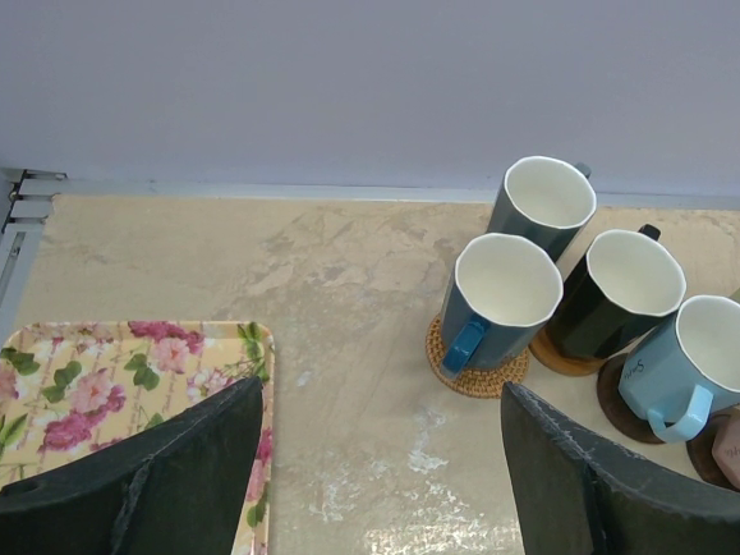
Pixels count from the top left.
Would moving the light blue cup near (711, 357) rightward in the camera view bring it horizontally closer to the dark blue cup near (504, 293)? No
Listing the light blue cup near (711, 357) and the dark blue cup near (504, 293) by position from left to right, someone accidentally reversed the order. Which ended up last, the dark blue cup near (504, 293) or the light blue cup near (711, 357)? The dark blue cup
